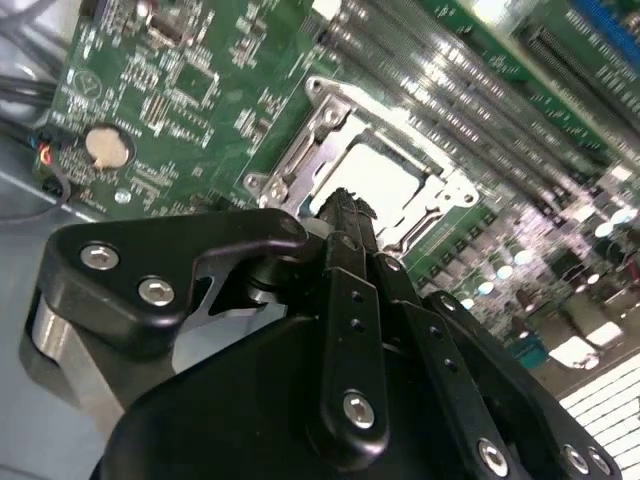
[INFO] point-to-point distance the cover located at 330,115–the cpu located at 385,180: 4.0 cm.
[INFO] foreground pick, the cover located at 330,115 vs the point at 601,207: The cover located at 330,115.
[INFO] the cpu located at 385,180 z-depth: 18.9 cm.
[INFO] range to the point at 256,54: 16.8 cm.
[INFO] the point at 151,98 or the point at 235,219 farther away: The point at 151,98.
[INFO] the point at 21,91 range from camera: 18.9 cm.
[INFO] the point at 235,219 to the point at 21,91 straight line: 16.4 cm.
